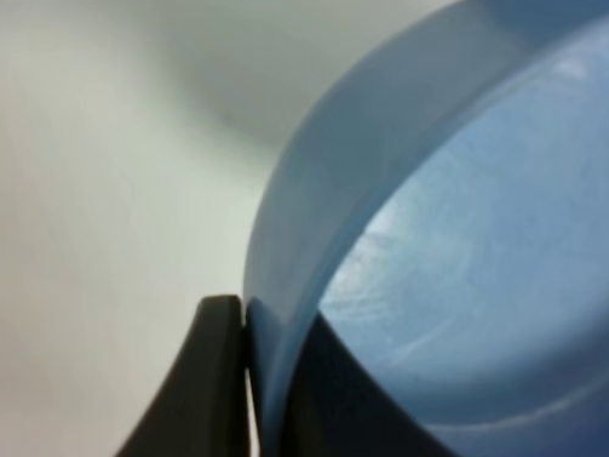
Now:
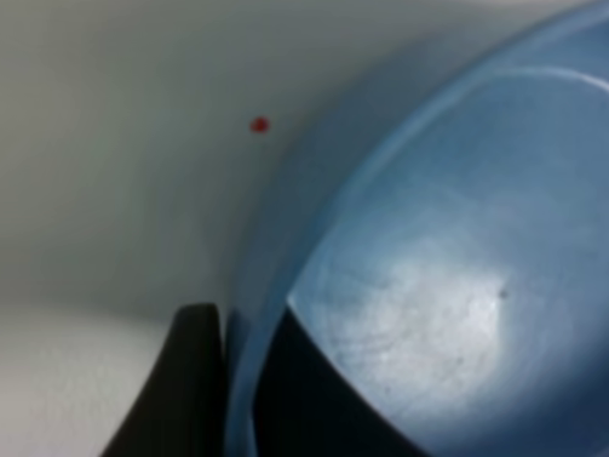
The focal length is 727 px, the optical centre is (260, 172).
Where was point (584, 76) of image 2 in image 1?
out of view
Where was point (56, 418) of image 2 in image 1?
out of view
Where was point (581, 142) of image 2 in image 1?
out of view
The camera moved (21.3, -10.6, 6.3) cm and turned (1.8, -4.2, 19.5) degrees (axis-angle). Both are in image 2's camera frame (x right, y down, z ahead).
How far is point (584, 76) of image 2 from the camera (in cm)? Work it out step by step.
Match in image 1: out of view, so can't triangulate
Depth by eye ≈ 13.2 cm
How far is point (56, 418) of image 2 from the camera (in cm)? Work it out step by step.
Match in image 1: out of view, so can't triangulate
Depth by eye ≈ 12.8 cm
